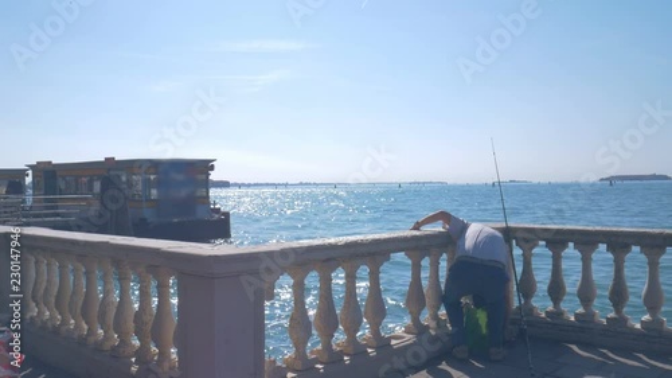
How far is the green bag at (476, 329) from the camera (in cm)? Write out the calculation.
Opposite edges: (475, 306), (477, 355)
Physical span ≈ 39.7 cm
Span in pixels = √((477 − 475)² + (355 − 306)²) = 49 px
Focal length ≈ 590 px
Distance = focal length × physical span / span in pixels = 590 × 39.7 / 49 = 478.0 cm
